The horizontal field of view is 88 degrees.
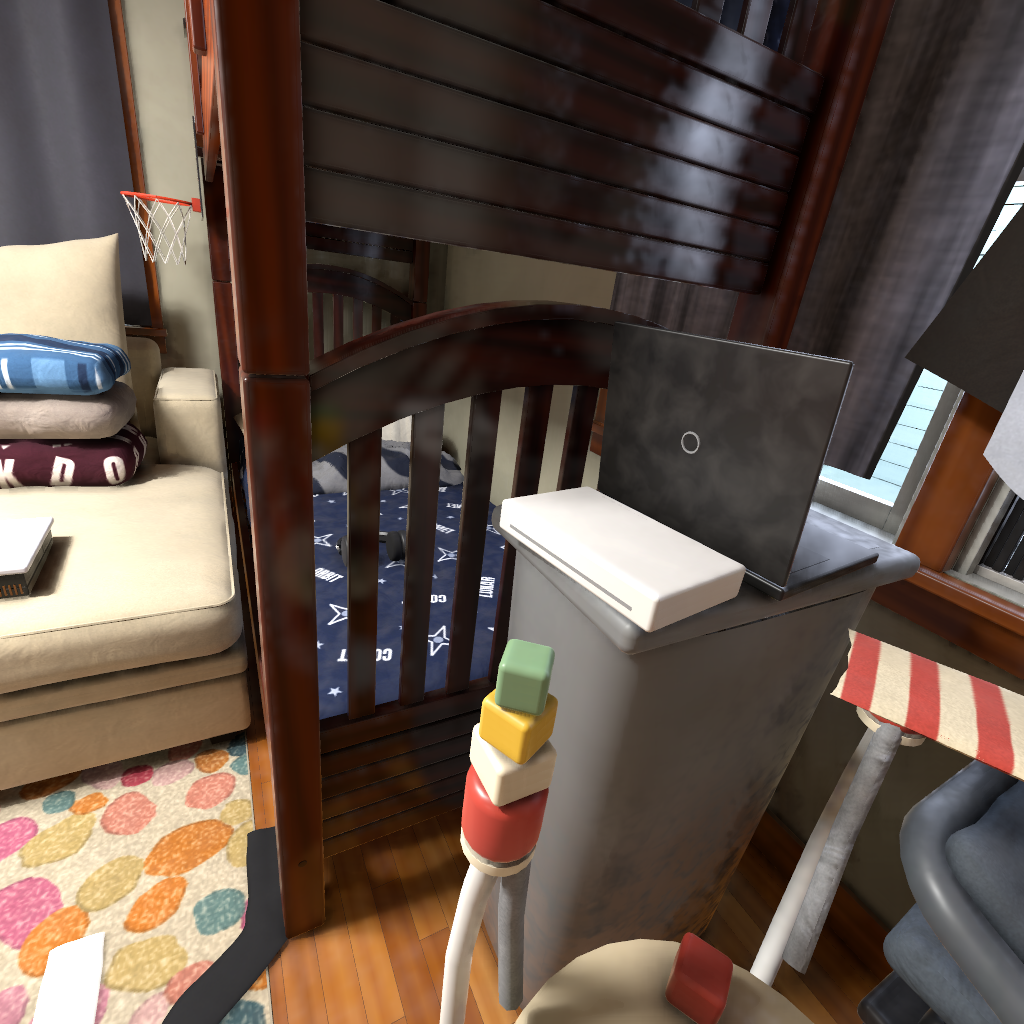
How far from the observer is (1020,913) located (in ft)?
1.66

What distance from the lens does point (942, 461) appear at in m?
0.87

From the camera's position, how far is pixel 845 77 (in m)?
0.78

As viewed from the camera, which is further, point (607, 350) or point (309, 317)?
point (309, 317)

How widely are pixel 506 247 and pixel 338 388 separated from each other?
282 millimetres

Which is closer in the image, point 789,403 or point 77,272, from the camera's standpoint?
point 789,403

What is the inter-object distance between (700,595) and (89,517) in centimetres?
153.0

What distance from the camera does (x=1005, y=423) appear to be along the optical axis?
68.3 cm

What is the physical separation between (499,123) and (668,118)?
25.7 centimetres

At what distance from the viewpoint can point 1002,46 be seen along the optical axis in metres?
0.71

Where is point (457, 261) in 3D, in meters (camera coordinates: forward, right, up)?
(2.488, -0.256, 1.178)

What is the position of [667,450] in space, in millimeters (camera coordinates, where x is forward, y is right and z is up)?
(659, 194, 77)

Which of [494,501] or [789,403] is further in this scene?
[494,501]

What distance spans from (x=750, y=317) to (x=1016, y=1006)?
922mm

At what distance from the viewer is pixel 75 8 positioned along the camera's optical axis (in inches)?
65.81

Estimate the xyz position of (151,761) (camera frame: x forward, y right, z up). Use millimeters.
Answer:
(1272, -867, -600)

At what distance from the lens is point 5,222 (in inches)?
70.11

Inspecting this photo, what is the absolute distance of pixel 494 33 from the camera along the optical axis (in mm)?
582

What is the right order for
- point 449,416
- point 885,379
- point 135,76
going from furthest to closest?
point 449,416
point 135,76
point 885,379

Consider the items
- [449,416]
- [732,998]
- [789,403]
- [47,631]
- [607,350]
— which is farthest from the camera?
[449,416]

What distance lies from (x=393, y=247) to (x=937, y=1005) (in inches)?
105.78

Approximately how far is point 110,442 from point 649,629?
1.66m

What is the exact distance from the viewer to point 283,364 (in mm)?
587
